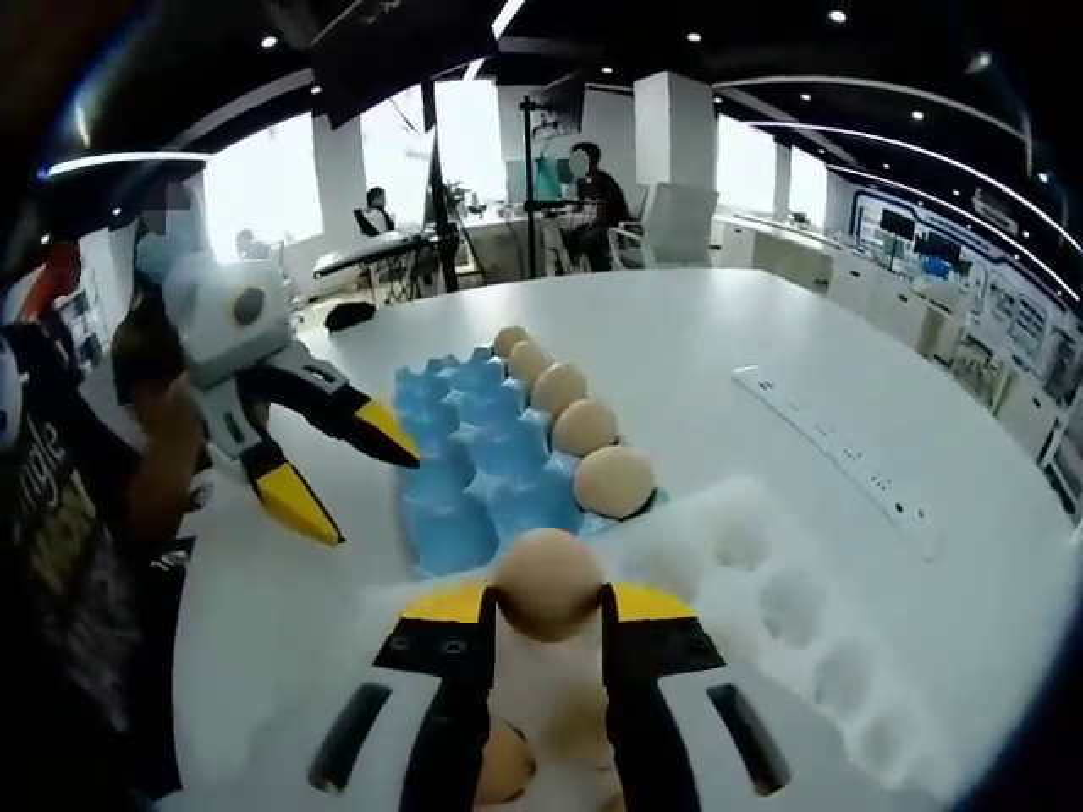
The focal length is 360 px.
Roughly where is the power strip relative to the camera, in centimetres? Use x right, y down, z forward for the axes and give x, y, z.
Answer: (25.6, -2.4, 32.5)
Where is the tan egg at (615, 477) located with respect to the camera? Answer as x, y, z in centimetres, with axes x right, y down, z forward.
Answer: (3.6, 3.1, 18.4)
